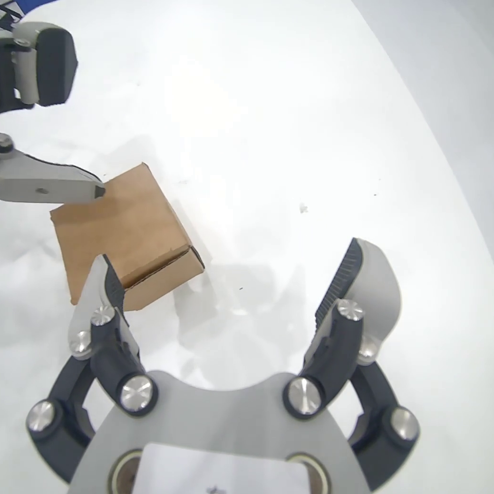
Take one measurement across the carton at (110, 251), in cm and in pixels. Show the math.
Real size ≈ 8.3 cm
Opposite edges: (66, 275), (177, 217)
Size in the image = sqrt((177 - 66)^2 + (275 - 217)^2) = 125 px
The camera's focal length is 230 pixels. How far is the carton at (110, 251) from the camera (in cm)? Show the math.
Distance from the camera = focal length * real size / size in the image = 230 * 8.3 / 125 = 15.3 cm
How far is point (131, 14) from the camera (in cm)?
35.4
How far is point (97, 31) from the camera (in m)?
0.346
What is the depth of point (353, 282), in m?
0.075
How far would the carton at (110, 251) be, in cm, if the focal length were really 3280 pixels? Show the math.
Distance from the camera = focal length * real size / size in the image = 3280 * 8.3 / 125 = 217.8 cm
